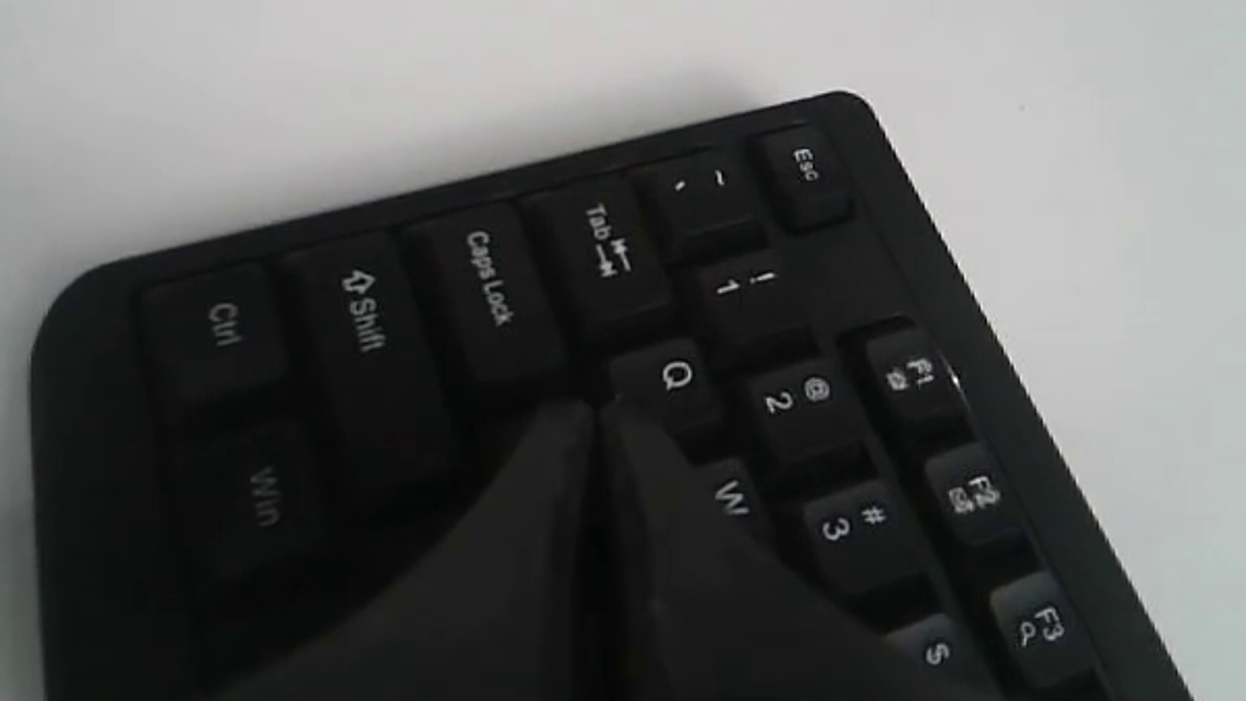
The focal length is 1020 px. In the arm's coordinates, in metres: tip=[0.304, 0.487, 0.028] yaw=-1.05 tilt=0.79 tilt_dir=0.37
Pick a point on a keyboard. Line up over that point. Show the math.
Keyboard: pixel (272, 407)
Spot straight below the gripper: (544, 567)
Error right in the picture ≈ -0.040 m
Error up in the picture ≈ 0.017 m
Picture right, in the arm's axes = (cos(yaw), sin(yaw)) = (cos(-1.05), sin(-1.05)) = (0.498, -0.867)
Picture up, in the arm's axes = (-sin(yaw), cos(yaw)) = (0.867, 0.498)
Move = error right · picture right + error up · picture up = -0.040 · (0.498, -0.867) + 0.017 · (0.867, 0.498) = (-0.005, 0.043) m
Goal = tip + move = (0.304, 0.487) + (-0.005, 0.043) = (0.299, 0.530) m
Length of the move = √((-0.005)² + 0.043²) = 0.043 m
Lined up before moving (within 0.02 m)? 0.043 ≥ 0.02, so no
